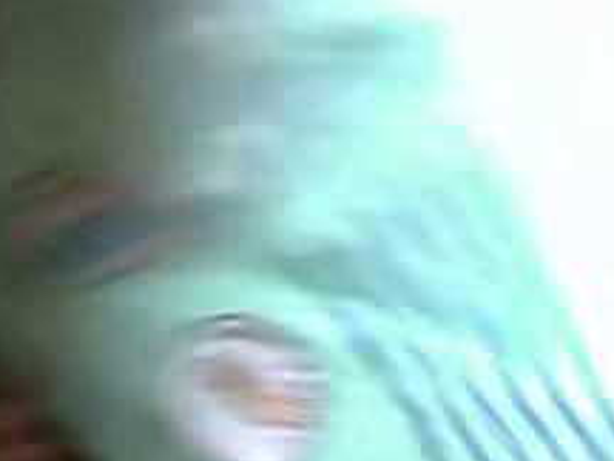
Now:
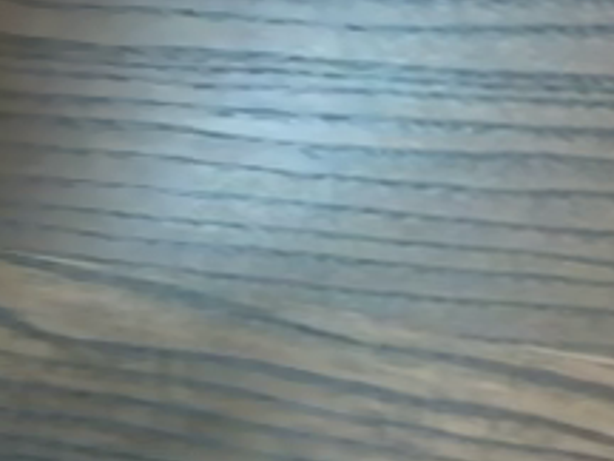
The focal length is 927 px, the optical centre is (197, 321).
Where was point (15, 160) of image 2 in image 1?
out of view
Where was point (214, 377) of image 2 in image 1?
out of view
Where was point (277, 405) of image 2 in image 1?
out of view
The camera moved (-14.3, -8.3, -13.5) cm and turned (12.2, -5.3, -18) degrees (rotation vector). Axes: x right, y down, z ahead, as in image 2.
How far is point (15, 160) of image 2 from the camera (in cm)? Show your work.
In image 1: out of view, so can't triangulate
Depth by eye ≈ 17.2 cm
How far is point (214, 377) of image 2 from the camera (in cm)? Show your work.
In image 1: out of view, so can't triangulate
Depth by eye ≈ 18.5 cm
